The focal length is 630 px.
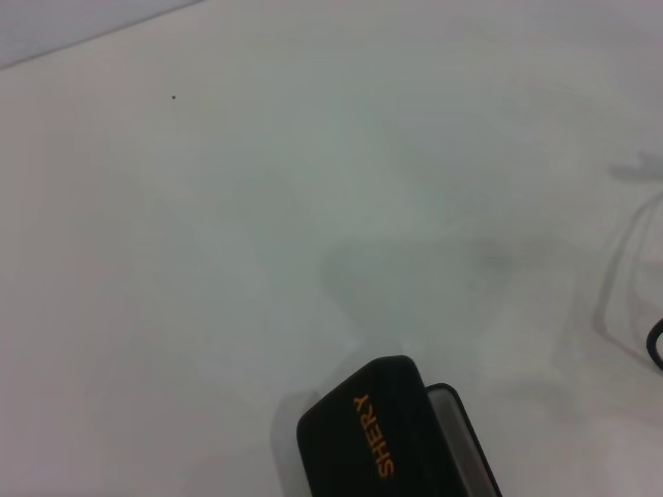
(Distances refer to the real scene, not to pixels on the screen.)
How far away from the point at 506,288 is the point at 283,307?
12.5cm

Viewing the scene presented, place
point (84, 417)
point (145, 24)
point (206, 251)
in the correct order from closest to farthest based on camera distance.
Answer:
point (84, 417) < point (206, 251) < point (145, 24)

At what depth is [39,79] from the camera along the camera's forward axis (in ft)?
1.278

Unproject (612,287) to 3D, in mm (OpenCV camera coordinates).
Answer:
(164, 20, 362)

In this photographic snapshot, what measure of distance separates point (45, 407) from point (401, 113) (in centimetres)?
26.9

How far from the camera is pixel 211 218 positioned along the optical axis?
1.149 feet

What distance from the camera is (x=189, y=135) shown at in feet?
1.247

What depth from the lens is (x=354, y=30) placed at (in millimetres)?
449

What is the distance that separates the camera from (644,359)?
340mm

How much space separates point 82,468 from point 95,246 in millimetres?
113

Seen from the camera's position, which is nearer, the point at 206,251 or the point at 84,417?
the point at 84,417

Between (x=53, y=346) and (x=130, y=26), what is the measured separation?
0.233 m

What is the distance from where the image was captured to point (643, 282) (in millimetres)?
367

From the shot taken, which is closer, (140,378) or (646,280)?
(140,378)

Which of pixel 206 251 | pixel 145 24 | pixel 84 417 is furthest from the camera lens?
pixel 145 24

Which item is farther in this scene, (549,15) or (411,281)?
(549,15)

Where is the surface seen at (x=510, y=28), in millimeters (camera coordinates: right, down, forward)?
(139, -167, 476)

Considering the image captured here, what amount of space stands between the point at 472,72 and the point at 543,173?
0.305ft

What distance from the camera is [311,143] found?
389 millimetres

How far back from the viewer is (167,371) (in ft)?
0.986

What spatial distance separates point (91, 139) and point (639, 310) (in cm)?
32.7

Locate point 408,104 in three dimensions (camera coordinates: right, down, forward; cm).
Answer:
(5.6, -9.8, 41.8)

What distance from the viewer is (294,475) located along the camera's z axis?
0.284 m
